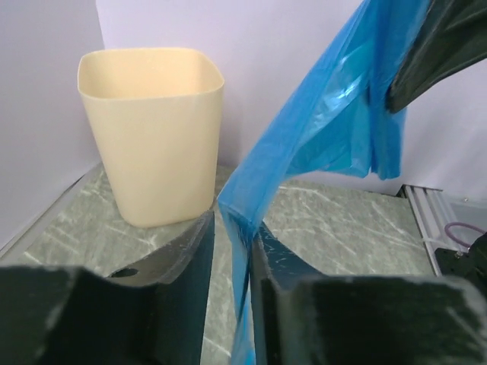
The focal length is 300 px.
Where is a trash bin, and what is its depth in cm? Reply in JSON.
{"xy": [153, 100], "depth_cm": 38.4}
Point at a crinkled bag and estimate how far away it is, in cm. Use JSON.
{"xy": [333, 125], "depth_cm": 14.4}
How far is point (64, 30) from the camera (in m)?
0.522
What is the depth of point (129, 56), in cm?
52.4
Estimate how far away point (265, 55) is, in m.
0.580
